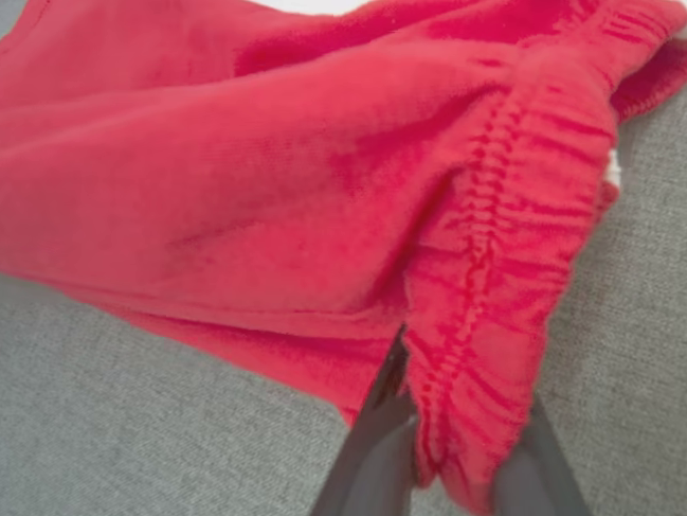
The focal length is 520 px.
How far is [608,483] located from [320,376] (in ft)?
0.217

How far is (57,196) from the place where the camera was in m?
0.145

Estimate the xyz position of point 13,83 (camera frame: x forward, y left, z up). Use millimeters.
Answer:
(220, 119, 64)

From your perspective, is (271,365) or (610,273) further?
(271,365)

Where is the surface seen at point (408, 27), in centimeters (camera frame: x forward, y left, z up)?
(12.1, -1.5, 5.3)

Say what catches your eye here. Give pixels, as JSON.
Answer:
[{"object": "gathered elastic waistband", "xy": [489, 213]}]

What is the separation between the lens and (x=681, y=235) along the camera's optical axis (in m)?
0.104

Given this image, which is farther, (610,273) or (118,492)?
(118,492)

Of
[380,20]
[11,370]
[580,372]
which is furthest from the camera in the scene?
[11,370]

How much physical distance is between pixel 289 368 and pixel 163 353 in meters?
0.049

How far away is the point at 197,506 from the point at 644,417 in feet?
0.362

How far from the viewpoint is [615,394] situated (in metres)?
0.098

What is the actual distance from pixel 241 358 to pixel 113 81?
0.109 m

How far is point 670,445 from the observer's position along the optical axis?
0.089 meters

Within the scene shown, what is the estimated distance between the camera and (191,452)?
0.478 ft

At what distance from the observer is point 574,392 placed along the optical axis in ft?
0.335

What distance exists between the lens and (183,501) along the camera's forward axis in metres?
0.142

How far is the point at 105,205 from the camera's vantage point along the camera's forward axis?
136mm
